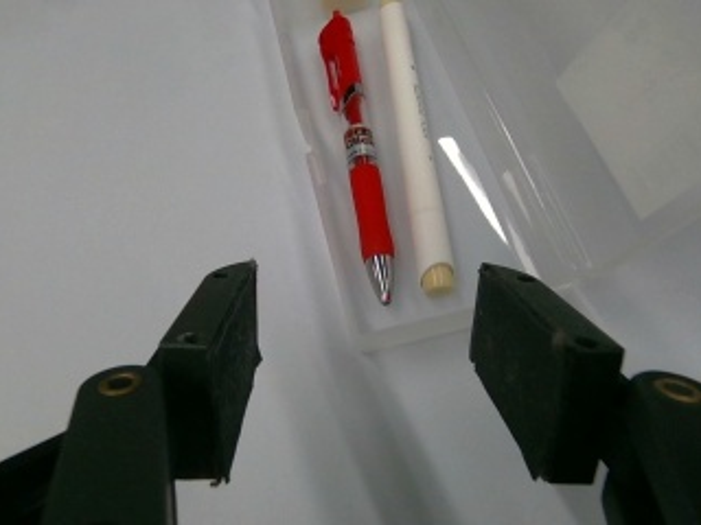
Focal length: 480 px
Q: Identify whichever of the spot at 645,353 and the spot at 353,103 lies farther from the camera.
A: That's the spot at 353,103.
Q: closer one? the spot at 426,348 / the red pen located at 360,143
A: The spot at 426,348 is closer to the camera.
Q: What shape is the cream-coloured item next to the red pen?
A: It is a long, straight, slim cylinder.
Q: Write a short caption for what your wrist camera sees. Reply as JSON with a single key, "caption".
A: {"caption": "A red pen and a cream-coloured pen lying side by side in a clear plastic case, with black gripper fingers in front"}
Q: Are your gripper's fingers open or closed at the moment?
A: The gripper is open, with a wide gap between its two fingers.
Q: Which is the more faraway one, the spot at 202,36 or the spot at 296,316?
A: The more distant is the spot at 202,36.
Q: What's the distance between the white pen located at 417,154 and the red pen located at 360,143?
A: Roughly 22 millimeters in a straight line.
